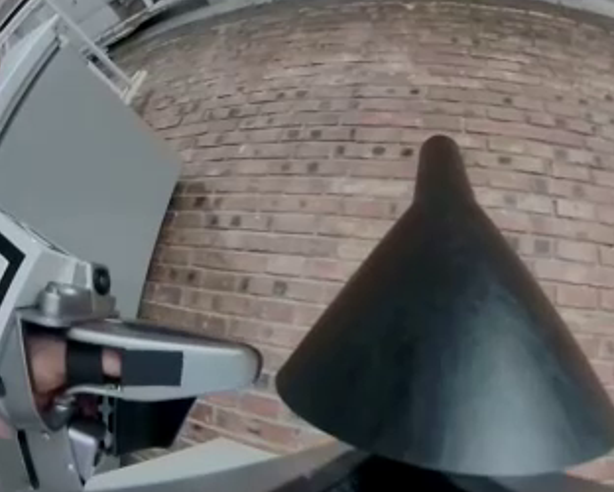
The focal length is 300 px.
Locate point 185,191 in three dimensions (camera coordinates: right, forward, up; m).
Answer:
(-0.407, 1.023, 0.182)

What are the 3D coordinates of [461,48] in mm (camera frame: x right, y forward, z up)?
(499, 875, 728)

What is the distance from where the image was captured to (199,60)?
135.3cm

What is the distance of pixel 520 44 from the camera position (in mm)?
812

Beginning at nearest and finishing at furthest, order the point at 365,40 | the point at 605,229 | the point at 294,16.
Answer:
the point at 605,229 → the point at 365,40 → the point at 294,16

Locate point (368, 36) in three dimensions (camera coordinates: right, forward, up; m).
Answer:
(0.192, 1.025, 0.809)

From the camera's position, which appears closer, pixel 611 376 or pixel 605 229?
pixel 611 376

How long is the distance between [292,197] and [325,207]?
0.108 meters

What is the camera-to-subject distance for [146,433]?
193 mm

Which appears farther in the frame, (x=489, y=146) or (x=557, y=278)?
(x=489, y=146)

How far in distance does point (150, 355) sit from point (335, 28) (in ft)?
4.435

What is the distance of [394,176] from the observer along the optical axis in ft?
2.535

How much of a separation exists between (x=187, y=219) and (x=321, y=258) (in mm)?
482

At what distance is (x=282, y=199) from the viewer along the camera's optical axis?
2.843ft

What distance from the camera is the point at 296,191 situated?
85.9cm

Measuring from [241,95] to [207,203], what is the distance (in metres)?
0.455

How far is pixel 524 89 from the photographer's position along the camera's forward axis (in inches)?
29.10

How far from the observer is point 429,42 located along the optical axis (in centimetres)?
92.5

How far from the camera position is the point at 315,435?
24.46 inches

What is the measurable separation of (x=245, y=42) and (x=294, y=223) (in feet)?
3.292

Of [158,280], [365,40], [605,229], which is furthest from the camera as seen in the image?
[365,40]

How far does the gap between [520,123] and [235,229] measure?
89.5 centimetres
